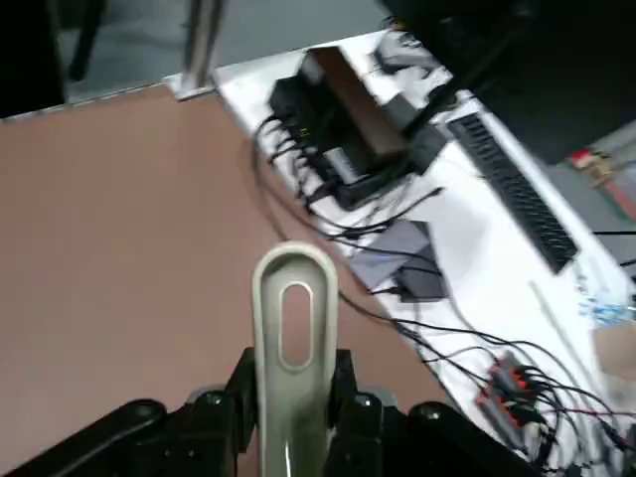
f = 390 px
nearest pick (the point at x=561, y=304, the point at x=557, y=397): The point at x=557, y=397
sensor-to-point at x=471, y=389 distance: 65.4 centimeters
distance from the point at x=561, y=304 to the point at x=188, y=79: 89.0 centimeters
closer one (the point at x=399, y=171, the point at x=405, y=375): The point at x=405, y=375
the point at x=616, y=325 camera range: 81.6 centimeters
